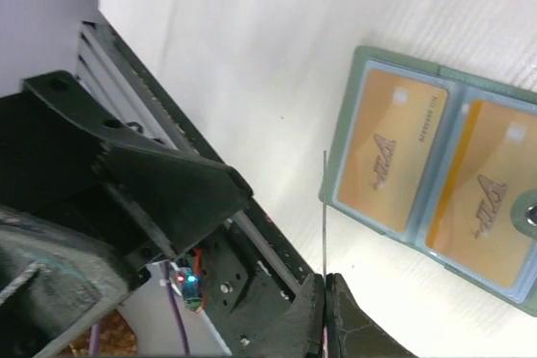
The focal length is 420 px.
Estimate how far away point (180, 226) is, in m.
0.174
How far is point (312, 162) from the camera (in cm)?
30.4
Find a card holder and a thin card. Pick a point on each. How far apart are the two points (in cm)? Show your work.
Card holder: pixel (480, 166), depth ≈ 21.5 cm
Thin card: pixel (517, 145), depth ≈ 20.1 cm
Difference in the image plane ≈ 1.5 cm
Depth difference = 21.5 - 20.1 = 1.4 cm
Straight-line distance = √(difference in the image plane² + depth difference²) = √(1.5² + 1.4²) = 2.1 cm
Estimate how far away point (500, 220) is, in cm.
21.4
